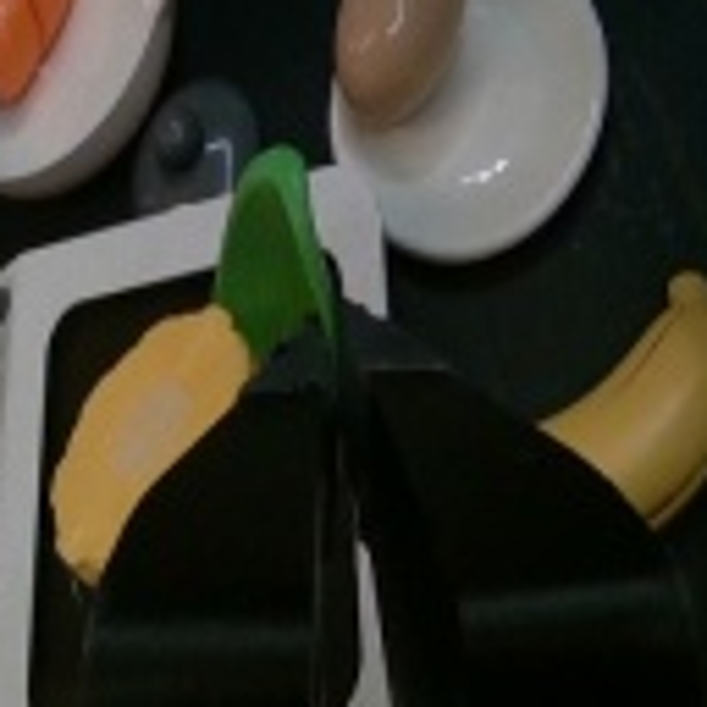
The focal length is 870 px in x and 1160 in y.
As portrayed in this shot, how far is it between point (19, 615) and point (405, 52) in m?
0.19

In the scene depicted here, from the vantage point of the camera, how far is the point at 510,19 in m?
0.32

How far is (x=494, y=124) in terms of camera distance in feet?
1.02

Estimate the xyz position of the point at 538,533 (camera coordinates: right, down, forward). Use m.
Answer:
(0.017, 0.013, 0.085)

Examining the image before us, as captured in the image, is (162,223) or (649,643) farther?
(162,223)

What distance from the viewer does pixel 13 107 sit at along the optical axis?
38.0cm

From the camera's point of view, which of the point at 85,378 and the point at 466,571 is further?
the point at 85,378

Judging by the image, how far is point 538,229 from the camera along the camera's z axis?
30.1 centimetres

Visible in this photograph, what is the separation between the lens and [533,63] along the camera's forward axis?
31.0cm

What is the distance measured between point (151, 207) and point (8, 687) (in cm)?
14.0

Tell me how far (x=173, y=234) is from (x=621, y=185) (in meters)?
0.15

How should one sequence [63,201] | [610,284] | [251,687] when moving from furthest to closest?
1. [63,201]
2. [610,284]
3. [251,687]

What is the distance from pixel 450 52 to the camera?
306 millimetres

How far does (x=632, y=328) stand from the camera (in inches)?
11.17

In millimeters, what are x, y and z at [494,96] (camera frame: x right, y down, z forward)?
(51, -70, 312)

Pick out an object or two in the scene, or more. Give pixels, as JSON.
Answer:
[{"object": "corn", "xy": [162, 433]}]

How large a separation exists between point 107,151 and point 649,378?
216mm

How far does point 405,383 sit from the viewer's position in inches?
4.46
